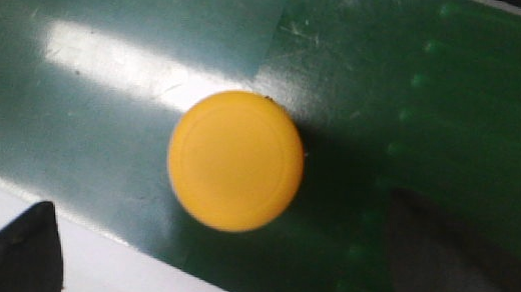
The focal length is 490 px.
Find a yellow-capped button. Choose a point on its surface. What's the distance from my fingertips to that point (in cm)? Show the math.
Where the fingertips would meet: pixel (230, 234), depth: about 11.7 cm
Yellow-capped button: pixel (235, 151), depth: about 14.1 cm
Ahead = object depth - fingertip depth = 14.1 - 11.7 = 2.4 cm
Right of the fingertips: about 0.2 cm
Down from the fingertips: about -1.7 cm
Straight-line distance = sqrt(ahead^2 + right^2 + down^2) = sqrt(2.4^2 + 0.2^2 + (-1.7)^2) = 2.9 cm
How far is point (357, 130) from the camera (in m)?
0.202
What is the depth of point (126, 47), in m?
0.217
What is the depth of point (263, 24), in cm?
21.0
